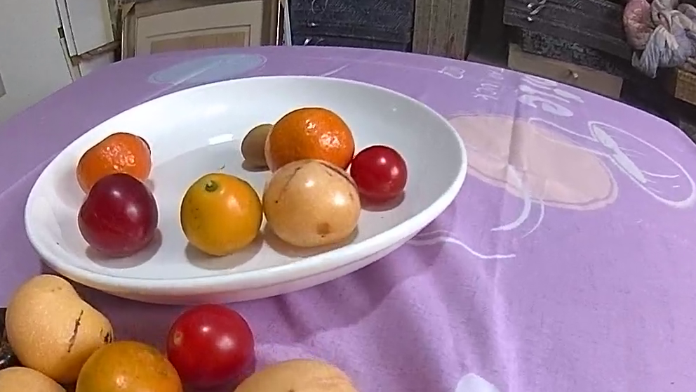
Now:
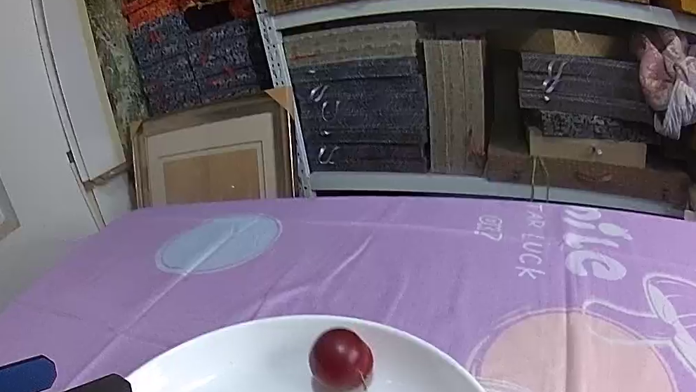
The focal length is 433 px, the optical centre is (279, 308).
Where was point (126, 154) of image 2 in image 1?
[115, 34]
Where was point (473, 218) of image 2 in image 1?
[439, 66]
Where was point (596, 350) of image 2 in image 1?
[538, 142]
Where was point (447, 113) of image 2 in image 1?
[432, 19]
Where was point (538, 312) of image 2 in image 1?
[487, 115]
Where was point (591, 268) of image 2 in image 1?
[540, 105]
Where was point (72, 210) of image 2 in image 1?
[57, 80]
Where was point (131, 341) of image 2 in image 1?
hidden
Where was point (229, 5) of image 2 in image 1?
out of view
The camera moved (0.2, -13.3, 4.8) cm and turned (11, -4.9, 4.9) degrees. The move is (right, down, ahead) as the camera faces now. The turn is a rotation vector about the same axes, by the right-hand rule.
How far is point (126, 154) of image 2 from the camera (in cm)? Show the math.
In image 1: (115, 34)
Lens distortion: too large to triangulate
Depth: about 151.6 cm
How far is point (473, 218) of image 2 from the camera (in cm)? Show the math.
In image 1: (439, 66)
Lens distortion: too large to triangulate
Depth: about 45.2 cm
